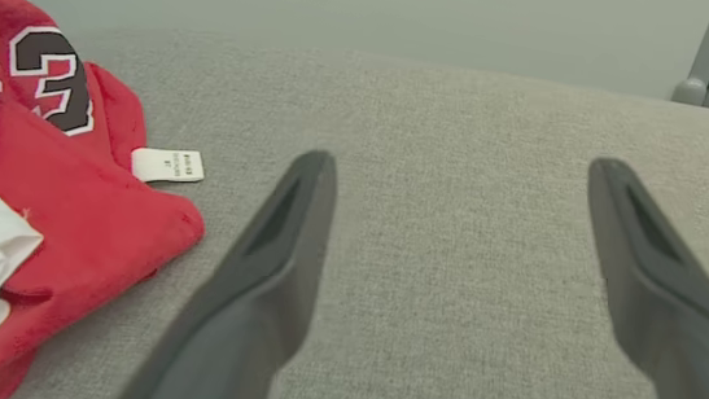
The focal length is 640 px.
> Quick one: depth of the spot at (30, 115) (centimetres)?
28.8
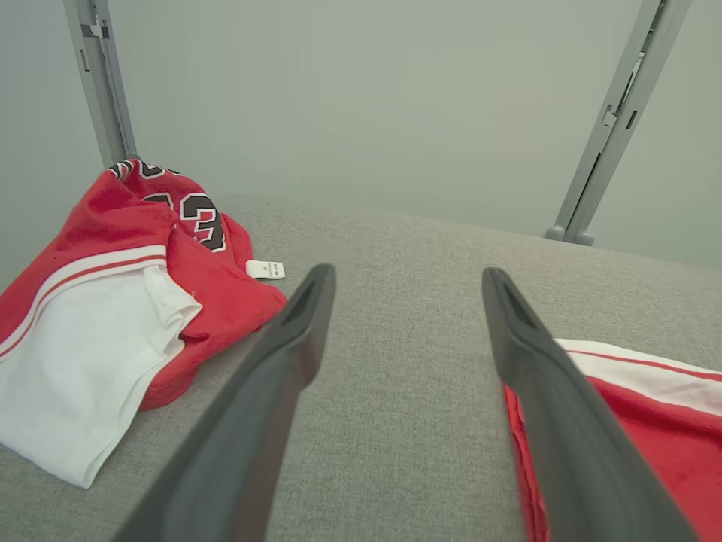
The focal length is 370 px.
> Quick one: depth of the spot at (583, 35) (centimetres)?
58.0
